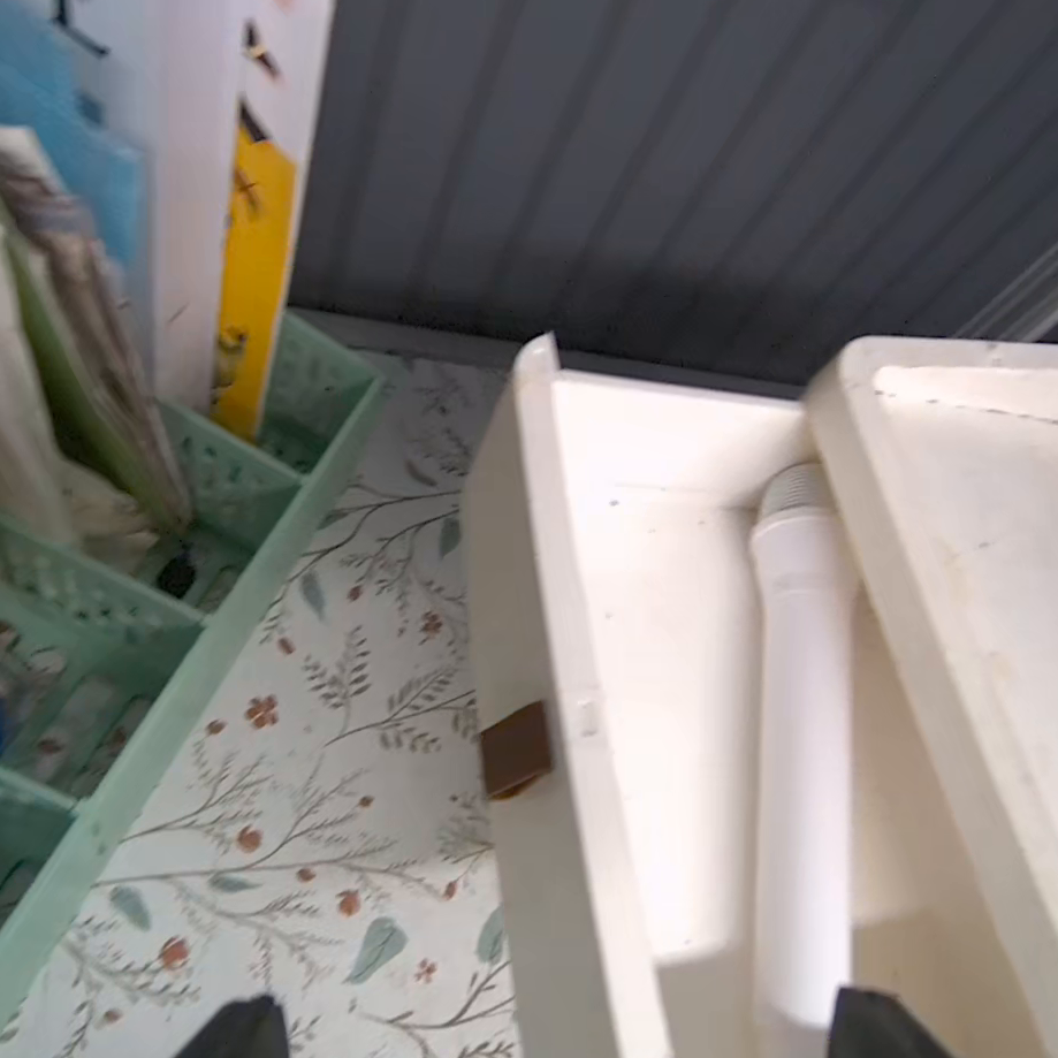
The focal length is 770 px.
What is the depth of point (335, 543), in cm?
45.9
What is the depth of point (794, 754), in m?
0.287
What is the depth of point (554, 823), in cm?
22.5
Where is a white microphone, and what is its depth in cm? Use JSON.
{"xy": [807, 585], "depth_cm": 31.1}
